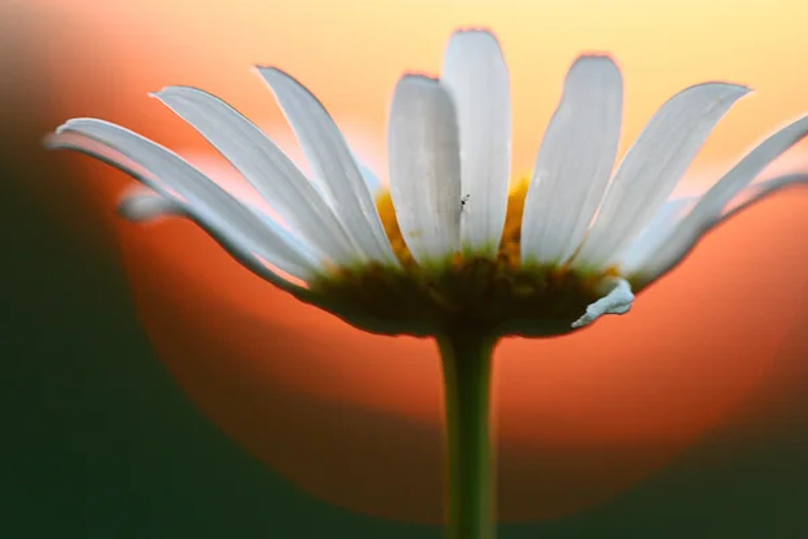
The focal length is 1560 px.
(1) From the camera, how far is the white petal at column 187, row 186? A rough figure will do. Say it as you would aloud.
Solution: Eighty-three millimetres
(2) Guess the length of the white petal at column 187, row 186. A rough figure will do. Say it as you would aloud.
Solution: Sixteen millimetres
